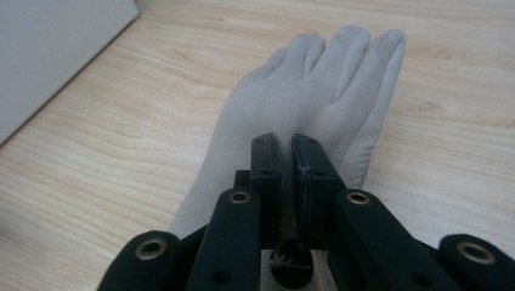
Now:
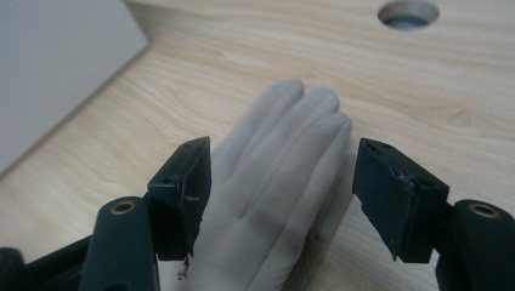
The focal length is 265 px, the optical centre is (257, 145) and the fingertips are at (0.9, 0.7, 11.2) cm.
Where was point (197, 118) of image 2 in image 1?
[215, 73]
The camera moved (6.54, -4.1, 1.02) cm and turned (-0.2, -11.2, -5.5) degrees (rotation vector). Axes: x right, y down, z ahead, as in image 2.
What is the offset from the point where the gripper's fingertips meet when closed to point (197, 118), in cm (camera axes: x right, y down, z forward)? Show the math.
In image 1: (215, 73)
Lens distortion: small
Corrected for the turn = (215, 73) rotated by (0.2, 11.2, 5.5) degrees = (274, 71)
Parallax in x = 274 - 197 = 77 px
Pixels from centre = 274 - 257 = 17 px
Depth = (focal length · move right - pixels from centre · move ahead) / parallax = (265 · 6.54 - 17 · 1.02) / 77 = (1733.1 - 17.34) / 77 = 1715.76 / 77 = 22.3 cm
Right of the camera = (x - centre x) · depth / focal length = (197 - 257) · 22.3 / 265 = -5.0 cm
Down from the camera = (y - centre y) · depth / focal length = (118 - 145) · 22.3 / 265 = -2.3 cm
From the fingertips = (right, down, depth) - fingertips = (-5.0, -2.3, 22.3) - (0.9, 0.7, 11.2) = (-5.9, -3.0, 11.1) cm
Between the fingers? no
